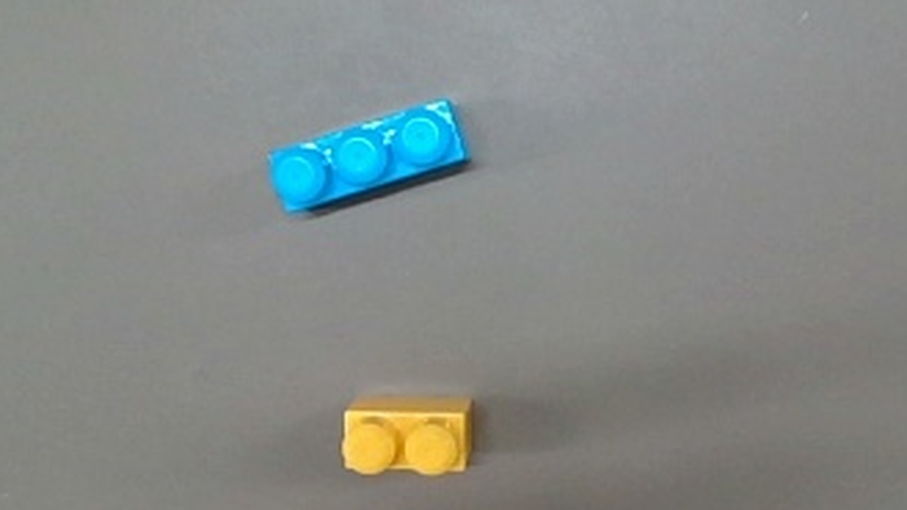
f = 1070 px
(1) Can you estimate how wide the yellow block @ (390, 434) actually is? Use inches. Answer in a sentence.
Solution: It measures about 1.5 inches.
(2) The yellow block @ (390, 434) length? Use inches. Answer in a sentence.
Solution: That's around 2.5 inches.
